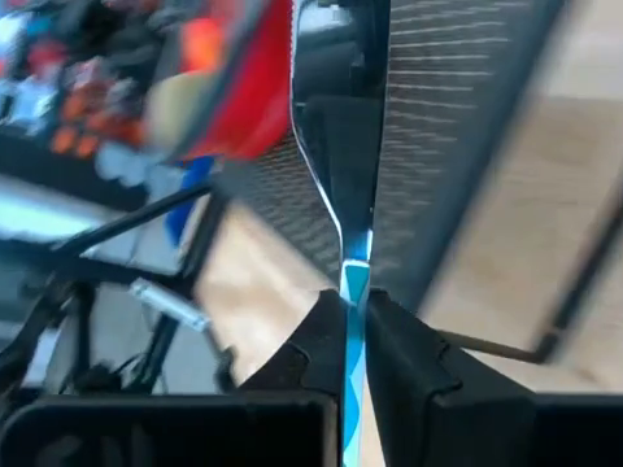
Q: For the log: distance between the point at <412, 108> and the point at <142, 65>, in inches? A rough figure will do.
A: 17 inches.
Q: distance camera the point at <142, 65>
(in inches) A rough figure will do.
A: 21 inches.
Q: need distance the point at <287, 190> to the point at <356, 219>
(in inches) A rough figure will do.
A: 8 inches.
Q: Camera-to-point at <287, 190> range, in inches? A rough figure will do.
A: 12 inches.
